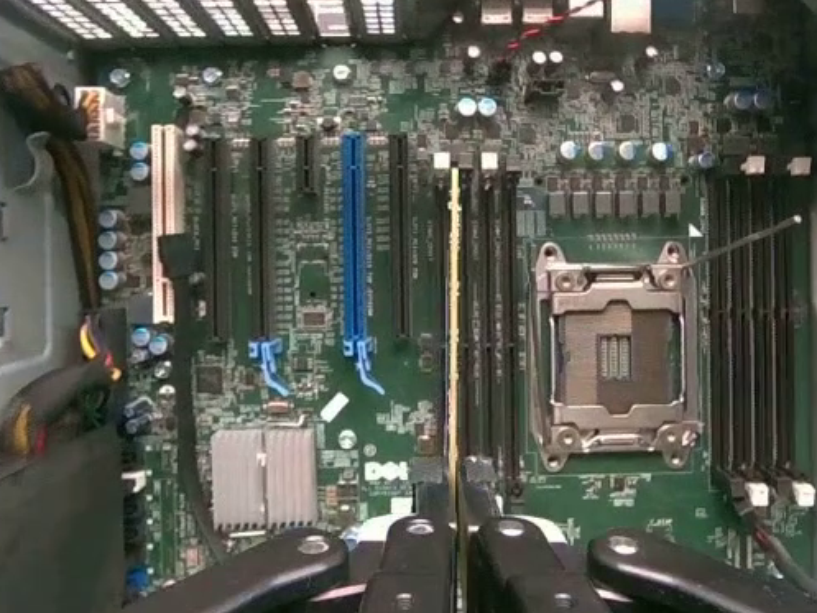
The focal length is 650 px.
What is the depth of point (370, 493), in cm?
29.2
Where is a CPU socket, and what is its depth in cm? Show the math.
Location: (613, 385)
Edges: (611, 265), (616, 450)
Size in the image = sqrt((616 - 611)^2 + (450 - 265)^2) = 185 px
Physical size ≈ 8.3 cm
Depth = focal length * physical size / size in the image = 650 * 8.3 / 185 = 29.2 cm
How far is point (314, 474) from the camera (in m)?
0.289
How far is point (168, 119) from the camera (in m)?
0.293
